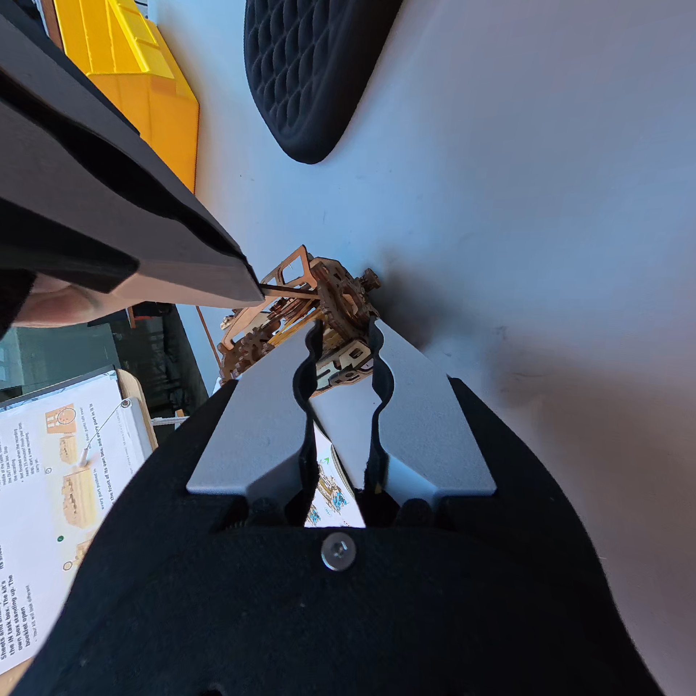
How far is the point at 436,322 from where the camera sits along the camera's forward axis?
0.513ft

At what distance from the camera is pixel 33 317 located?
9.0 centimetres

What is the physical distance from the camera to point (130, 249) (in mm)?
74

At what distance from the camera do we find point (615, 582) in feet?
0.385

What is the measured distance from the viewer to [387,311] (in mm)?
182

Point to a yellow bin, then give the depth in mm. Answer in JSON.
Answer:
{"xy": [142, 94], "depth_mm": 300}

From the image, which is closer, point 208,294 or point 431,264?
point 208,294

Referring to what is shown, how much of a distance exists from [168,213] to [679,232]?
6.28 inches

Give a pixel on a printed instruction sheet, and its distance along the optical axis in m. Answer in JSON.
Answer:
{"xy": [57, 490], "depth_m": 0.376}

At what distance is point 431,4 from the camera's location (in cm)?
12.5

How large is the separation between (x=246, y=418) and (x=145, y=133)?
413 mm

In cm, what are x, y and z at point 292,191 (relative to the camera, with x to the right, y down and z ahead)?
(-4.4, -12.5, 23.3)

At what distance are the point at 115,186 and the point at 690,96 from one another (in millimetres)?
167

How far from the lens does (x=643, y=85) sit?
86 mm

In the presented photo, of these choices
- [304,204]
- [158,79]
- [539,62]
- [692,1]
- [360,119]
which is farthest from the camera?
[158,79]

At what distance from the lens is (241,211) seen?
0.313m

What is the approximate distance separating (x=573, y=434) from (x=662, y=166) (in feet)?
0.310

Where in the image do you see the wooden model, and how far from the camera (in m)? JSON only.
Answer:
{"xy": [332, 313], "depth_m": 0.133}

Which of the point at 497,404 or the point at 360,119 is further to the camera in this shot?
the point at 360,119

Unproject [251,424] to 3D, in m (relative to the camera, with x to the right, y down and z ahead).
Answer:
(-0.026, 0.021, 0.079)

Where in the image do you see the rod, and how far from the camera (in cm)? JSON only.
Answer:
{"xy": [290, 290], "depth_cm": 14.1}
